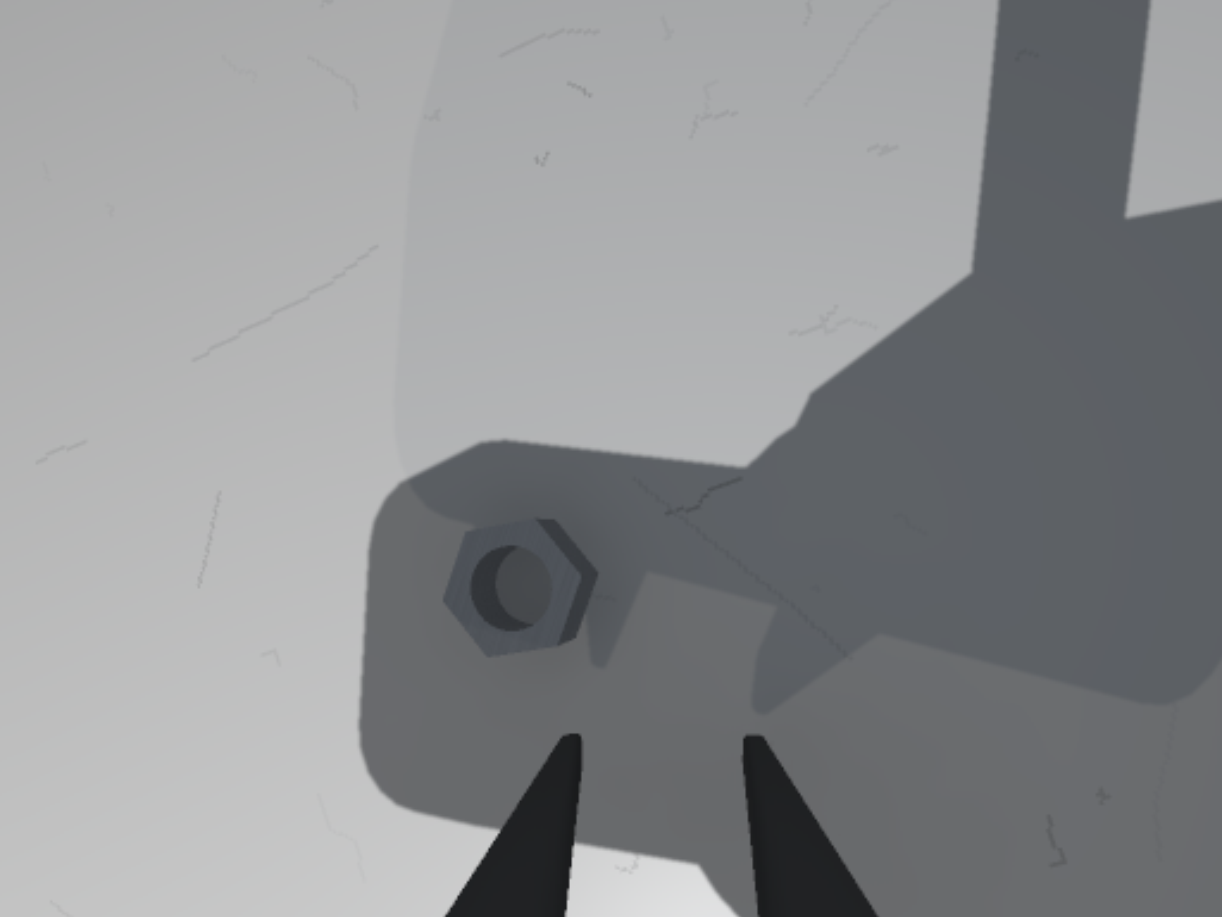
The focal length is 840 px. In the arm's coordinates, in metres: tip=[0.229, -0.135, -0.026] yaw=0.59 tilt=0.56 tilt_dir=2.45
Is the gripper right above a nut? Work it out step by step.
Nut: at (487, 606)
Going straight down, the gripper lands at: (672, 733)
Offset right in the picture ≈ -0.029 m
Offset up in the picture ≈ 0.020 m
Picture right, in the arm's axes = (cos(yaw), sin(yaw)) = (cos(0.59), sin(0.59)) = (0.831, 0.556)
Picture up, in the arm's axes = (-sin(yaw), cos(yaw)) = (-0.556, 0.831)
Move = offset right × picture right + offset up × picture up = -0.029 × (0.831, 0.556) + 0.020 × (-0.556, 0.831) = (-0.035, 0.000) m
New position = tip + move = (0.229, -0.135) + (-0.035, 0.000) = (0.194, -0.135) m
Distance to move = √((-0.035)² + 0.000²) = 0.035 m
Lined up (within 0.02 m)? 0.035 ≥ 0.02, so no
